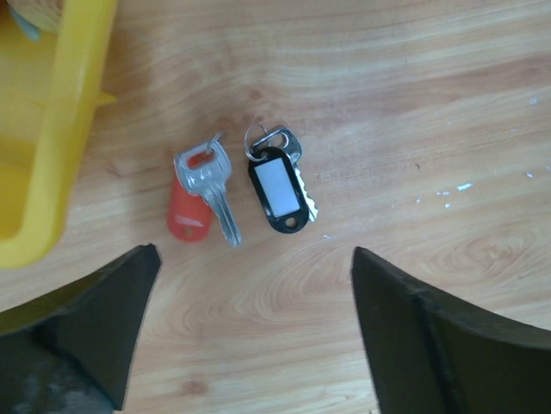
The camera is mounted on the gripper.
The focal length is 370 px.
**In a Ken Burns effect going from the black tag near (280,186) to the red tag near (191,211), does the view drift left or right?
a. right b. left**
b

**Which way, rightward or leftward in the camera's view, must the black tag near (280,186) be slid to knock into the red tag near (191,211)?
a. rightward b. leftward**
b

